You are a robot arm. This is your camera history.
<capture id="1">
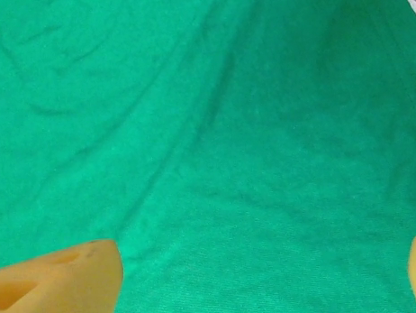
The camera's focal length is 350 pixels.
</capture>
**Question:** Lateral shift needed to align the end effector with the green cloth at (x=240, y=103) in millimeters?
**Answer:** left 12

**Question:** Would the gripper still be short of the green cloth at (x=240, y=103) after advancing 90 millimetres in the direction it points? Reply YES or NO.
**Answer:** YES.

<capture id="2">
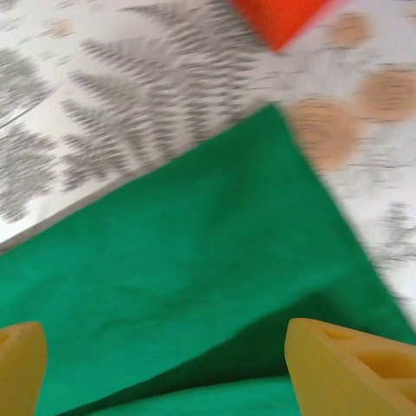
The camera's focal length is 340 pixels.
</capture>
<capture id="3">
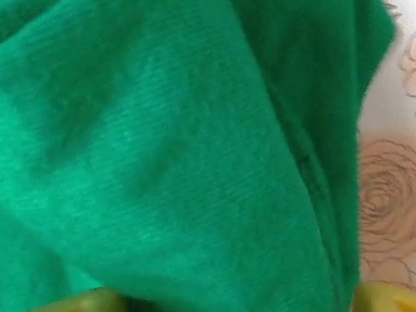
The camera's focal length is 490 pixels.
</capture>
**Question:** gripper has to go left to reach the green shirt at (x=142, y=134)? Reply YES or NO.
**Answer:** YES.

